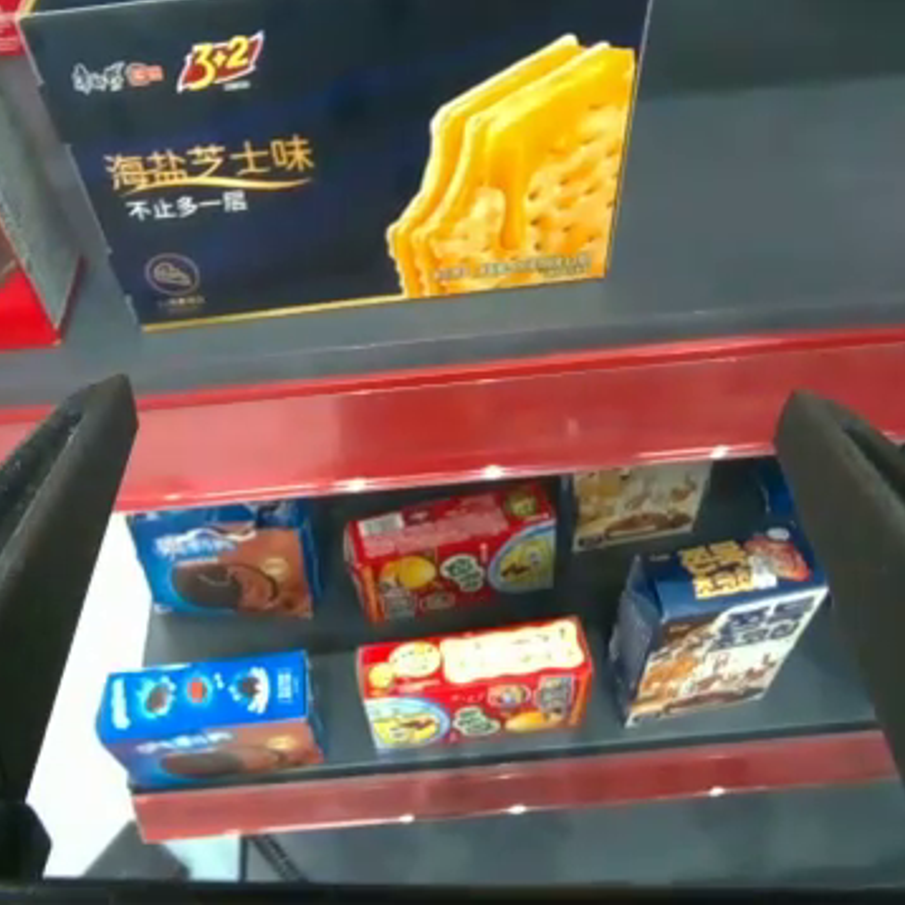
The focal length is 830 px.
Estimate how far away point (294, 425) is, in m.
0.26
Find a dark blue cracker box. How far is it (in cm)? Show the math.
Pixel: (228, 554)
Edges: (142, 566), (316, 557)
Size in the image = sqrt((316 - 142)^2 + (566 - 557)^2) = 174 px
Physical size ≈ 12.4 cm
Depth = focal length * physical size / size in the image = 830 * 12.4 / 174 = 59.1 cm
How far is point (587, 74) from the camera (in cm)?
21.0
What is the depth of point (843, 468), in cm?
10.6
